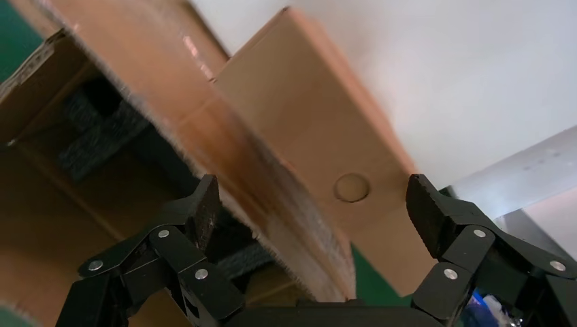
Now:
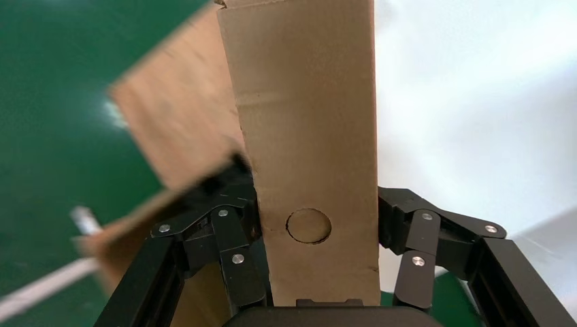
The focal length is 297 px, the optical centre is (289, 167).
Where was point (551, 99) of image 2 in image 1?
out of view
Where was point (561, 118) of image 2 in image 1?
out of view
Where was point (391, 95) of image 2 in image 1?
out of view
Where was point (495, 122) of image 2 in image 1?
out of view
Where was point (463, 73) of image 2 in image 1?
out of view
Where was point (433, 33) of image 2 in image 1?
out of view
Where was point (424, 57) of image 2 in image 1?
out of view
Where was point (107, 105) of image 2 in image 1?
out of view
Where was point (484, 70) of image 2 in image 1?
out of view
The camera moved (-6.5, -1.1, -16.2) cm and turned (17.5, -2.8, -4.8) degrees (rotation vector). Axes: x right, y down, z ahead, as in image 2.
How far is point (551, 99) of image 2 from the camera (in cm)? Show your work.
In image 1: out of view, so can't triangulate
Depth ≈ 48.9 cm
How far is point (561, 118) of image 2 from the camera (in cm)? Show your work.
In image 1: out of view, so can't triangulate
Depth ≈ 49.4 cm
